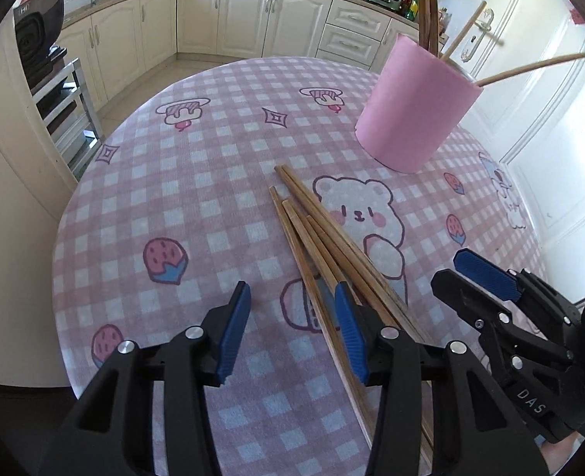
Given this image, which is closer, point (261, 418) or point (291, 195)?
point (261, 418)

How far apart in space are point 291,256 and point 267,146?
0.299 feet

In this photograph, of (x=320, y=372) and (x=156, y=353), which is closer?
(x=156, y=353)

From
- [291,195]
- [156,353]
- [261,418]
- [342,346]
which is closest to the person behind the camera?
[156,353]

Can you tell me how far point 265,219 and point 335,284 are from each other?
58 millimetres

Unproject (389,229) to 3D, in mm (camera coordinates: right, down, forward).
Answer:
(70, -6, 163)

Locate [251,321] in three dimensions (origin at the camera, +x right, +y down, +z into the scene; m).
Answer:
(-0.021, 0.044, 0.118)

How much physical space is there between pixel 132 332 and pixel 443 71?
0.806ft

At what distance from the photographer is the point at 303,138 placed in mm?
188

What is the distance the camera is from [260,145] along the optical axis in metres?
0.175

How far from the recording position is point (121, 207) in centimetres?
12.9

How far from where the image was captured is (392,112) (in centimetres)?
15.5

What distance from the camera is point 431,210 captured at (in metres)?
0.183

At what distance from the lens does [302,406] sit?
102 mm

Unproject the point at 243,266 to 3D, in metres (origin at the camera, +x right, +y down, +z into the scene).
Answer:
(-0.027, 0.016, 0.131)

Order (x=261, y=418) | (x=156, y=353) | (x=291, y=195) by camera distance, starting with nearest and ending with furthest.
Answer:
(x=156, y=353) → (x=261, y=418) → (x=291, y=195)

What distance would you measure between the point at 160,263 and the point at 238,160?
91 millimetres

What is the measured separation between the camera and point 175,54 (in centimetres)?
140.6

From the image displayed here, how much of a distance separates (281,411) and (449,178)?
0.258 metres

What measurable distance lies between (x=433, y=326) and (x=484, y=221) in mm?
149

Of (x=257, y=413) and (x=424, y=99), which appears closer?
(x=257, y=413)

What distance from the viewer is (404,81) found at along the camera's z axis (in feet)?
0.428

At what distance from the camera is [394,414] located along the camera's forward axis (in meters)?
0.044
